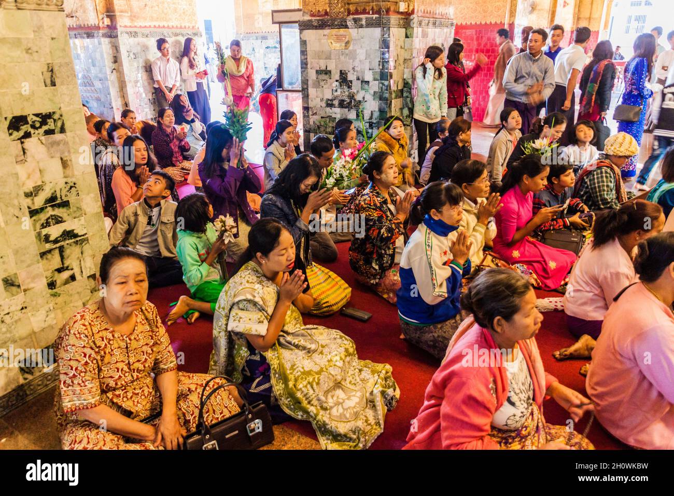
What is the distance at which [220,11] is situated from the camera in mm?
11680

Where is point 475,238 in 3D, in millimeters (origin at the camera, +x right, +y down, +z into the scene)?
(1075, -71, 3887)

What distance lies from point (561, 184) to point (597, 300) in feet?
4.99

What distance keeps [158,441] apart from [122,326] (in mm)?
537

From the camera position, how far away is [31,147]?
271 cm

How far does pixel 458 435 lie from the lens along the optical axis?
1.83 metres

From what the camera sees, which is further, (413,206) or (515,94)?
(515,94)

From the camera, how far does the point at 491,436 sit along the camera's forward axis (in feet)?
6.59

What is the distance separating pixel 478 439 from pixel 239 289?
1.38 meters

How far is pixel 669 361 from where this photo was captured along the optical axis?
218 centimetres

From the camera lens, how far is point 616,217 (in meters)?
3.09

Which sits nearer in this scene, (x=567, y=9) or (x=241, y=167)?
(x=241, y=167)

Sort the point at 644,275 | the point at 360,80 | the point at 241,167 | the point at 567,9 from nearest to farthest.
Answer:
the point at 644,275, the point at 241,167, the point at 360,80, the point at 567,9

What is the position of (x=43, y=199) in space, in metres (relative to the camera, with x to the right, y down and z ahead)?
(-1.64, -0.27, 2.79)

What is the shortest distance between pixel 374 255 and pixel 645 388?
7.31ft

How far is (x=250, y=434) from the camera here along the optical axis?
2.40 m

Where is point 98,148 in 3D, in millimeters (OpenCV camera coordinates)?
(-2440, -1020, 5105)

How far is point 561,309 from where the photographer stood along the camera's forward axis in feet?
12.9

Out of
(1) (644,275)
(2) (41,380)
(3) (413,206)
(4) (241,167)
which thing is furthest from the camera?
(4) (241,167)

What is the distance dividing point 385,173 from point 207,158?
71.3 inches

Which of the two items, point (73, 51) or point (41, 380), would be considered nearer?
point (41, 380)

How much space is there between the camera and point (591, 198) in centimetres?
472
